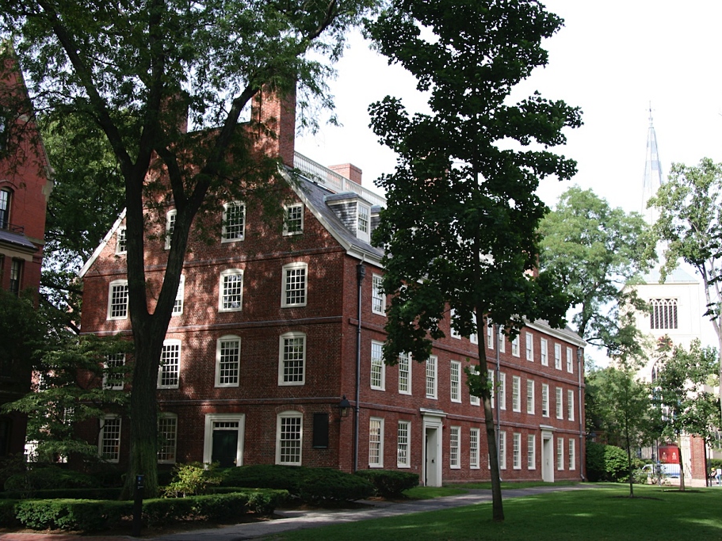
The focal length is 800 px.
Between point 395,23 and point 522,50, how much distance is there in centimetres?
293

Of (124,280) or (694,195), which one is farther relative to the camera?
(694,195)

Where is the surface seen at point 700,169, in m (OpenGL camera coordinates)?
(16.70, 5.00, -39.11)

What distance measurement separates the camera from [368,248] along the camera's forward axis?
30.2 m

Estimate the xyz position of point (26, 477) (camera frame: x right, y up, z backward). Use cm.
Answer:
(-890, -550, -2150)

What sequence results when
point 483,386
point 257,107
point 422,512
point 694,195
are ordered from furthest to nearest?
1. point 694,195
2. point 257,107
3. point 422,512
4. point 483,386

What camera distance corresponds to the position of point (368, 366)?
2850 cm

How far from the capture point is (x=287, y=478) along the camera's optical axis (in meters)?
22.5

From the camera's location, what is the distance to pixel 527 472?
134 feet

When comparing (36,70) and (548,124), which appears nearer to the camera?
(548,124)

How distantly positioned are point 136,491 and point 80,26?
9.82 m

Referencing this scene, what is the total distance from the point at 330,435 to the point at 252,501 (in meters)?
7.51

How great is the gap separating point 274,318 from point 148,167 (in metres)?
8.11

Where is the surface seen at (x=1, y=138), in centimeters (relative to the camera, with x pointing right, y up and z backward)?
(-977, 360, -2202)

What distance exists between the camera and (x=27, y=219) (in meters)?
34.1

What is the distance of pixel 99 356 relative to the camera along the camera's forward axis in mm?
28633

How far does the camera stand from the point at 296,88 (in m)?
24.3

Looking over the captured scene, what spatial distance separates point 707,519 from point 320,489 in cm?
975

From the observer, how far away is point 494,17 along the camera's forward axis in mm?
17148

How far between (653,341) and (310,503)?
143 feet

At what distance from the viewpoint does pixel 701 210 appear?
39569mm

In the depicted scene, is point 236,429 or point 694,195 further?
point 694,195

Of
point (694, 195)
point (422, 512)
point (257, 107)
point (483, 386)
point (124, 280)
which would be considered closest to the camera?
point (483, 386)
